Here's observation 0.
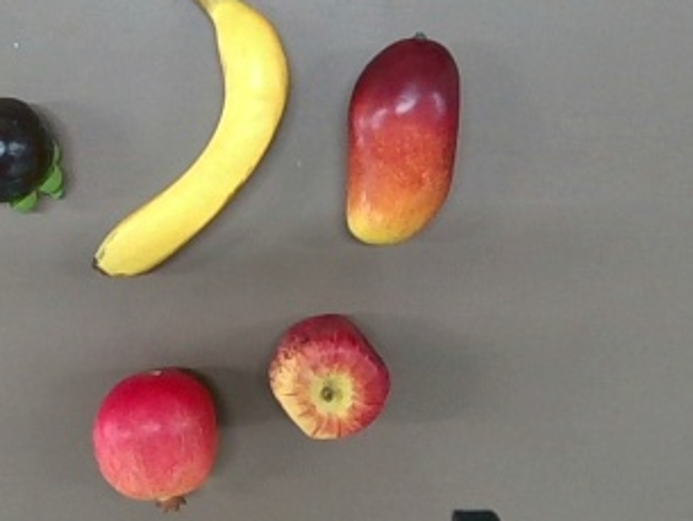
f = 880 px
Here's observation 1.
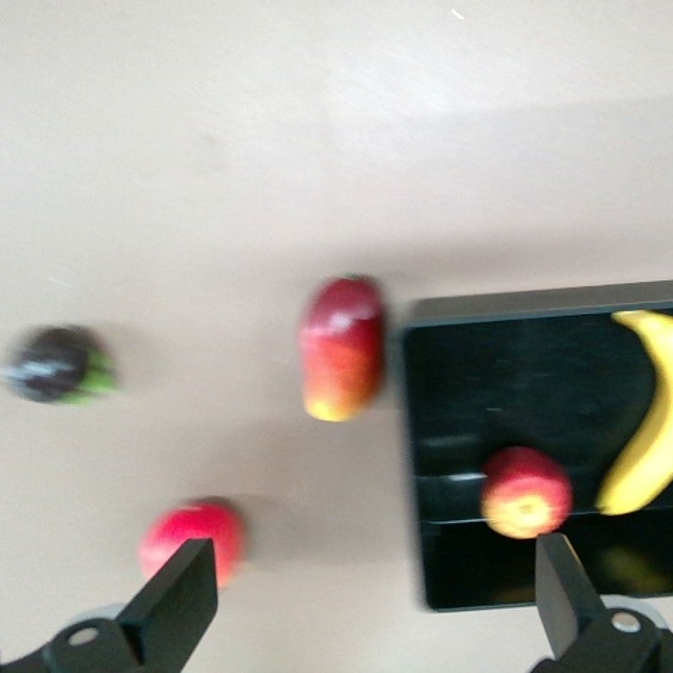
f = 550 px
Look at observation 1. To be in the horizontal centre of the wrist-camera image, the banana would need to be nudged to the left.
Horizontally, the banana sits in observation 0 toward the left.
